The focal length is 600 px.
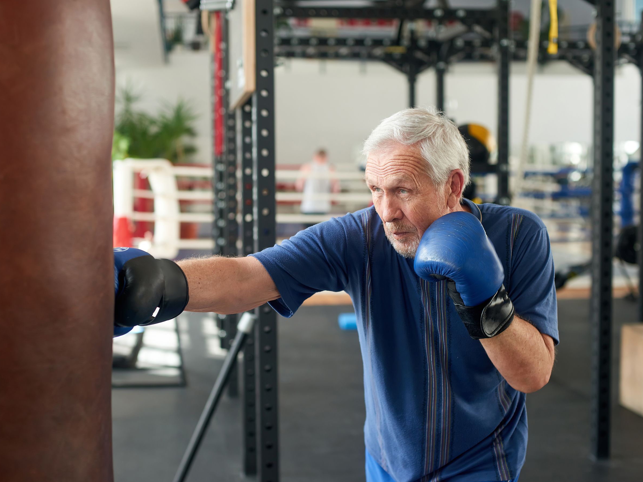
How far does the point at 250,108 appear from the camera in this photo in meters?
2.42

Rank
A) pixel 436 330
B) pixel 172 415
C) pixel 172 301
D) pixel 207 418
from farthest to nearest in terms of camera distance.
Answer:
pixel 172 415, pixel 207 418, pixel 436 330, pixel 172 301

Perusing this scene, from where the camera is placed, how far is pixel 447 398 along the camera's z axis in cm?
142

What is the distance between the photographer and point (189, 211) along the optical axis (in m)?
13.0

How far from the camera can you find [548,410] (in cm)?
351

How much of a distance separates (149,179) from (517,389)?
5.70m

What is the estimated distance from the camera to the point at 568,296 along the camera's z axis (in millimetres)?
6881

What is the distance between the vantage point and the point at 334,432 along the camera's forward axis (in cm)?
316

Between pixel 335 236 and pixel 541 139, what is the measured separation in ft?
50.0

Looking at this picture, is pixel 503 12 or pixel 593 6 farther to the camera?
pixel 503 12

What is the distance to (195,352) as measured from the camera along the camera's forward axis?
468cm

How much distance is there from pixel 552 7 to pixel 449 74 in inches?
500

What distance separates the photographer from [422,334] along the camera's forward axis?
144 centimetres

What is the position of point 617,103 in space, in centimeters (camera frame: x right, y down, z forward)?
(744, -346, 1517)

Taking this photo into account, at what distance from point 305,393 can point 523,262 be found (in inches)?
102

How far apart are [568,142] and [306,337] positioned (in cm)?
1264

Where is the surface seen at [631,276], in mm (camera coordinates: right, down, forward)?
(4217, 485, 8200)

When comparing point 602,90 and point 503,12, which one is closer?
point 602,90

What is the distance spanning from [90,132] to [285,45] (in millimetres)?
5404

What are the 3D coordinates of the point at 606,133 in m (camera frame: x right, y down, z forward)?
(1.33, -0.50, 2.82)

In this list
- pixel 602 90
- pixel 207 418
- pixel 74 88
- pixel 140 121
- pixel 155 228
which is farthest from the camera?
pixel 140 121

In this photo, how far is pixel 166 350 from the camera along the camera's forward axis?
4.69 meters
